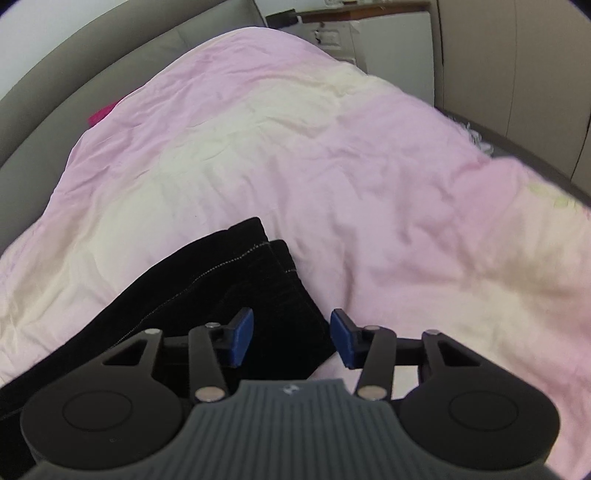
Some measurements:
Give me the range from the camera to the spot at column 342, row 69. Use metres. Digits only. 0.453
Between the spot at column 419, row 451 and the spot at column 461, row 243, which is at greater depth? spot at column 461, row 243
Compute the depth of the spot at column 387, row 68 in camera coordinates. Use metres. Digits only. 0.910
